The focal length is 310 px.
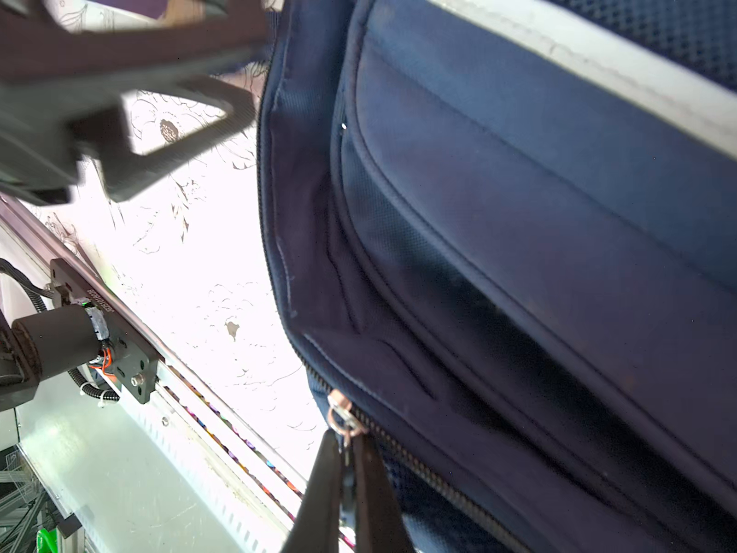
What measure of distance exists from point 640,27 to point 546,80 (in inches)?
0.67

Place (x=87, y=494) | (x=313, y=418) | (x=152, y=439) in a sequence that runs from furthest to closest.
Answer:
(x=87, y=494) > (x=152, y=439) > (x=313, y=418)

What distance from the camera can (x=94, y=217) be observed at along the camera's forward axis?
30.3cm

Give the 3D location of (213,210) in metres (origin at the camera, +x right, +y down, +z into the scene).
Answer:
(-0.118, -0.047, 0.226)

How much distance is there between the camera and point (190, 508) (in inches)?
13.50

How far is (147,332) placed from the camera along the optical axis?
1.005 ft

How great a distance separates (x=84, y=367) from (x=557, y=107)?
1.769 feet

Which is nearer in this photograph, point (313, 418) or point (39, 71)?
point (39, 71)

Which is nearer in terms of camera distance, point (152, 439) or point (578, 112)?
point (578, 112)

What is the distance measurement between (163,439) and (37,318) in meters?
0.172

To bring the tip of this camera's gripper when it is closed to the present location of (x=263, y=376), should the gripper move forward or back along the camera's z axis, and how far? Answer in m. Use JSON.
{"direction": "forward", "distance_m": 0.148}

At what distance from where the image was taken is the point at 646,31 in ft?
0.224

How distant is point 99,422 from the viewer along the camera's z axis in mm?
405

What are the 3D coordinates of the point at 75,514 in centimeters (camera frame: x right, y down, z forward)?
(-54.1, 41.1, 54.2)

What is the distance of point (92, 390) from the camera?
372mm

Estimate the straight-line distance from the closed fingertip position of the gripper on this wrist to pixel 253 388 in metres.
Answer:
0.183

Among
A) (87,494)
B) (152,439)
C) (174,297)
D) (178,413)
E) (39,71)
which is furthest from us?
(87,494)

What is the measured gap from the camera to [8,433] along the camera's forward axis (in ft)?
1.959

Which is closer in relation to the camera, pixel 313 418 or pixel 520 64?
pixel 520 64

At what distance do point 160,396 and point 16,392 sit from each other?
0.363ft

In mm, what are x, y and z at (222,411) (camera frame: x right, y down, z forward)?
(-134, 115, 277)

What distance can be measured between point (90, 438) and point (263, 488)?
35.7 centimetres

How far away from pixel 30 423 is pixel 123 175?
2.520 ft

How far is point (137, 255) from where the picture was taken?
28.4 centimetres

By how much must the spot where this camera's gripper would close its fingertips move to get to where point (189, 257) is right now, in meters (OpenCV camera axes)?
(-0.143, -0.063, 0.155)

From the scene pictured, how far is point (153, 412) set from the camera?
0.332 metres

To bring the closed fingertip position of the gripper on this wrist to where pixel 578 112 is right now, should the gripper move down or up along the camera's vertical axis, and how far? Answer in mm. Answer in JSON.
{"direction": "up", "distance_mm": 84}
